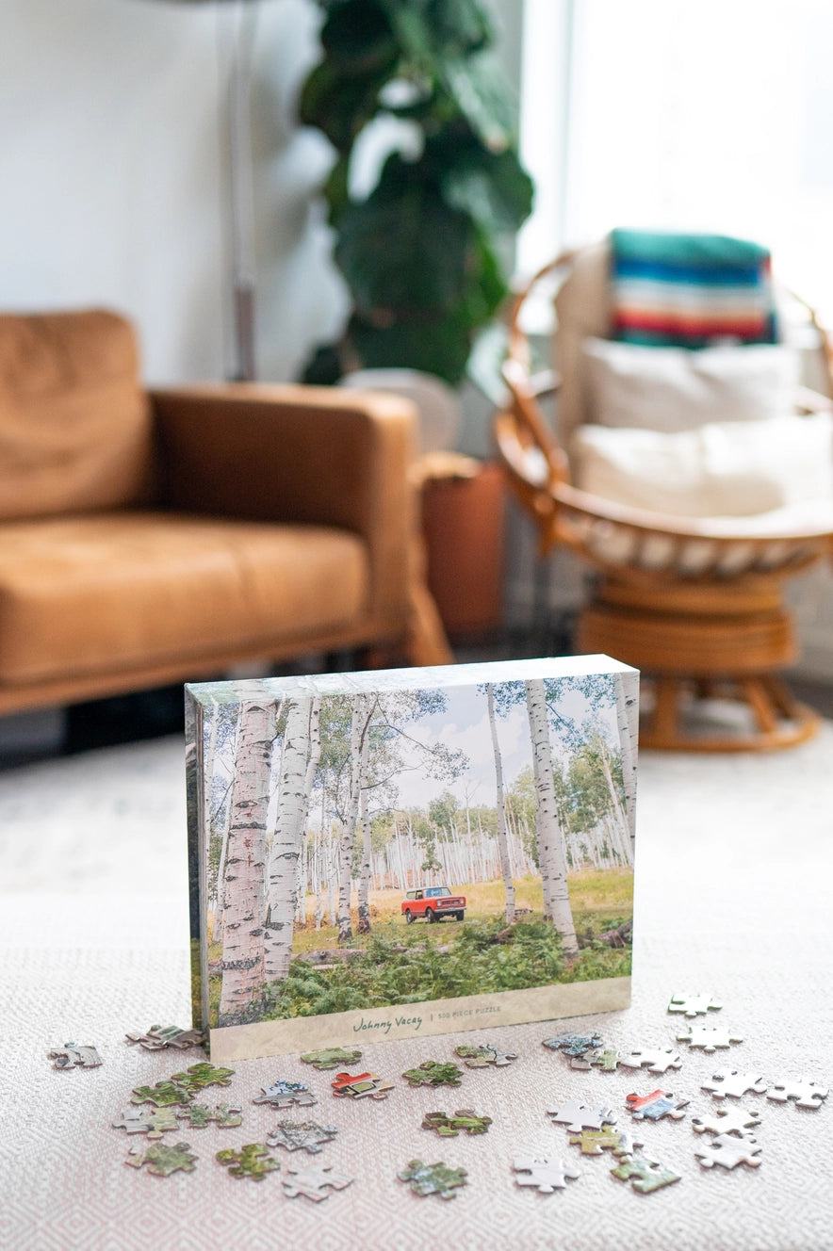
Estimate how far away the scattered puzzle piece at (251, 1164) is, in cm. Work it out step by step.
Opposite edges: (217, 1160), (268, 1149)
Physical size ≈ 3.7 cm
Size in the image = √((268 − 217)² + (1160 − 1149)²) = 52 px
Focal length ≈ 1360 px
Depth = focal length × physical size ÷ size in the image = 1360 × 3.7 ÷ 52 = 96.8 cm
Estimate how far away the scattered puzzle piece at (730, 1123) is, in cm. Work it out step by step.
Opposite edges: (692, 1119), (760, 1122)
Physical size ≈ 5.2 cm
Size in the image = √((760 − 692)² + (1122 − 1119)²) = 68 px
Depth = focal length × physical size ÷ size in the image = 1360 × 5.2 ÷ 68 = 104.0 cm
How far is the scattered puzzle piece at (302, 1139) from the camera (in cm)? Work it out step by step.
Opposite edges: (271, 1132), (333, 1139)
Physical size ≈ 4.6 cm
Size in the image = √((333 − 271)² + (1139 − 1132)²) = 62 px
Depth = focal length × physical size ÷ size in the image = 1360 × 4.6 ÷ 62 = 100.9 cm
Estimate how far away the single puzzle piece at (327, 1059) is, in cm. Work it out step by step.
Opposite edges: (305, 1063), (360, 1051)
Physical size ≈ 4.6 cm
Size in the image = √((360 − 305)² + (1063 − 1051)²) = 56 px
Depth = focal length × physical size ÷ size in the image = 1360 × 4.6 ÷ 56 = 111.7 cm
